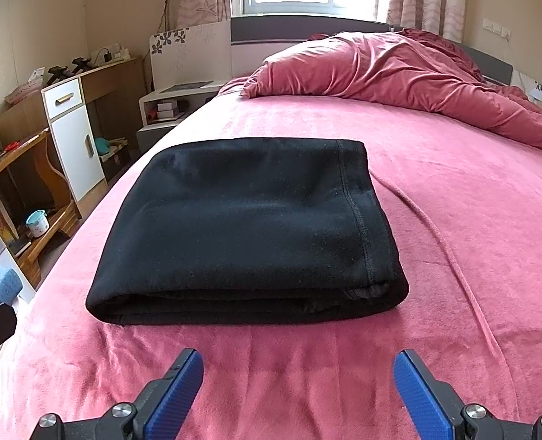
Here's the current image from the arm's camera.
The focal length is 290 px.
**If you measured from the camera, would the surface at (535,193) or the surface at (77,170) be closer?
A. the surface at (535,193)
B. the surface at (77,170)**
A.

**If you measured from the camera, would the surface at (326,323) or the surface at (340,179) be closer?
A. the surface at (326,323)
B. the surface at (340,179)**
A.

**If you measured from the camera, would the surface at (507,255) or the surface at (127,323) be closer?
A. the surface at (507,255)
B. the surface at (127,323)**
B.

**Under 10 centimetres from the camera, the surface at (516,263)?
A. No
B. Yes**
A.

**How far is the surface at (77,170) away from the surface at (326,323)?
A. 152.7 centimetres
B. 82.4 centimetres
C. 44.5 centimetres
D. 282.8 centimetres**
A.

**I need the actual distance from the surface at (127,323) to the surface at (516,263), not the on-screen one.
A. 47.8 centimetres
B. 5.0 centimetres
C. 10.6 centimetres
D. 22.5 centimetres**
A.

